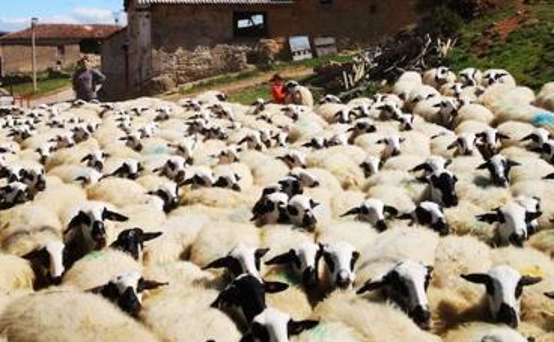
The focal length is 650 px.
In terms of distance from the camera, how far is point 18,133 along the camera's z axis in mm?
14111

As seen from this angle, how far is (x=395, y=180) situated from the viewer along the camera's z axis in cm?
880

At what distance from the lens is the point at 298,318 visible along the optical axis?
530 cm

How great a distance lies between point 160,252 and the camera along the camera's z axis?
21.9 feet

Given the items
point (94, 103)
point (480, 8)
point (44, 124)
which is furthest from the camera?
point (480, 8)

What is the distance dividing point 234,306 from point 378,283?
1.16 m

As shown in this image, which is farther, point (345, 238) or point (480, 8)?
point (480, 8)

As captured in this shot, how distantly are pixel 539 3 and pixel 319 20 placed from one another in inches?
431

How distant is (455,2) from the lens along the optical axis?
23.2m

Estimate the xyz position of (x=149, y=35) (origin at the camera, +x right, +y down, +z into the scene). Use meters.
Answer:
(-5.54, -5.92, 28.35)

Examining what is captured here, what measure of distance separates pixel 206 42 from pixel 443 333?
2532 centimetres

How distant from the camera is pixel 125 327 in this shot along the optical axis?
485 cm

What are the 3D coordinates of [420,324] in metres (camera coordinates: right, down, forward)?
(1.09, 1.16, 4.96)

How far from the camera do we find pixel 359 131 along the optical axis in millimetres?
12308

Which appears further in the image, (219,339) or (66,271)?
(66,271)

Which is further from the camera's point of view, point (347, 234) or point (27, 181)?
point (27, 181)

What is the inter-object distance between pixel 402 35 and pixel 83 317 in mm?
19783

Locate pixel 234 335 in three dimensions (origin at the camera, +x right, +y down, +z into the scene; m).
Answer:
(-0.31, 1.20, 4.88)

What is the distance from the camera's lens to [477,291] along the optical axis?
17.5 feet

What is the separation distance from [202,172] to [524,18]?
1571 cm

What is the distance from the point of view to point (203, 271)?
6044 millimetres

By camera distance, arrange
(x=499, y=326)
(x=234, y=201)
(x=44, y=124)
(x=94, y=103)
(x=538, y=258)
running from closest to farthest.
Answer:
1. (x=499, y=326)
2. (x=538, y=258)
3. (x=234, y=201)
4. (x=44, y=124)
5. (x=94, y=103)

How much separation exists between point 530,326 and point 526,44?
15.8 m
